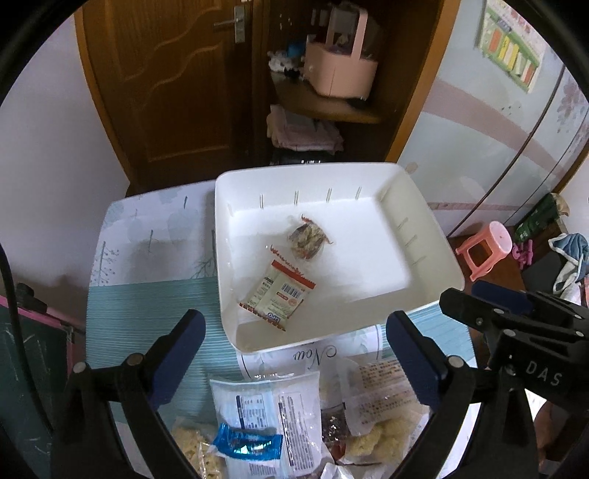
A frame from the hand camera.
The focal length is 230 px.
If the camera focused exactly on the red-edged packet located at 278,300, would the blue-striped packet located at 257,416 be blurred because it lies behind the focus or in front of the focus? in front of the focus
Is the white bin located at 434,240 closer to the image's left edge than to its right edge? no
